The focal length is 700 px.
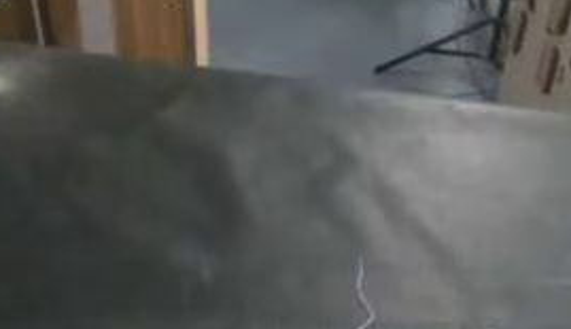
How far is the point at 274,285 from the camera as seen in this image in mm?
270

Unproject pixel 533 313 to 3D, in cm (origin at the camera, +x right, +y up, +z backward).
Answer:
(9.9, -5.9, -26.3)

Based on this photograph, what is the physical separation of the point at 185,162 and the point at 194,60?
64.1cm

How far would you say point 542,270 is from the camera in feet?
0.936

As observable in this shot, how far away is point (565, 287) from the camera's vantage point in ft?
0.908

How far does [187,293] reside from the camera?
0.864 feet

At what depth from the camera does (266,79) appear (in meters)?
0.406

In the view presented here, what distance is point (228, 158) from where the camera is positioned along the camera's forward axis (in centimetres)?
34.0

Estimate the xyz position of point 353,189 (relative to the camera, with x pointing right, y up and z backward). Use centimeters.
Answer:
(3.2, -1.2, -32.4)

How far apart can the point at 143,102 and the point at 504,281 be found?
206 millimetres

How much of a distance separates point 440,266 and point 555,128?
0.154 m

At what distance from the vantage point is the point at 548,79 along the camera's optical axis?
1562mm

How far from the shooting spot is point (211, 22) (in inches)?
97.01

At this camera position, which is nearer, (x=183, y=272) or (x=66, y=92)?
(x=183, y=272)

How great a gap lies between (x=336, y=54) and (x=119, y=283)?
7.037 ft

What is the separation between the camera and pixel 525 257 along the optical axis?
0.291 metres

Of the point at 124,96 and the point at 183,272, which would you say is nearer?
the point at 183,272

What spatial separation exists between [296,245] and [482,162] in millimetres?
121

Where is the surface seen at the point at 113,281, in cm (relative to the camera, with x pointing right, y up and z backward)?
(-6.3, -4.4, -26.7)

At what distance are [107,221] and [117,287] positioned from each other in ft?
0.130
